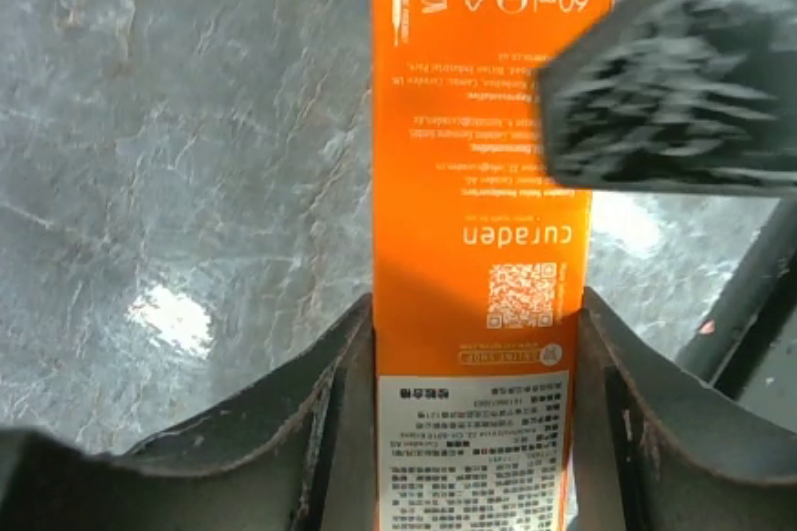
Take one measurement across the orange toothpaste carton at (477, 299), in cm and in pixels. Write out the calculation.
Actual size ≈ 3.4 cm
Opposite edges: (374, 299), (580, 299)
Size in pixels = 580 − 374 = 206 px
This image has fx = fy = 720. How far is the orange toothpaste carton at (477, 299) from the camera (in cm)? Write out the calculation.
Depth = focal length × actual size / size in pixels = 720 × 3.4 / 206 = 11.9 cm
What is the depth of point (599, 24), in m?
0.069
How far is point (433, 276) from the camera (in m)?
0.116
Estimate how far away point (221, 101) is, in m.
0.234
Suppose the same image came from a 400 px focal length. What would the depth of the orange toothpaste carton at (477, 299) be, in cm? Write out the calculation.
Depth = focal length × actual size / size in pixels = 400 × 3.4 / 206 = 6.6 cm
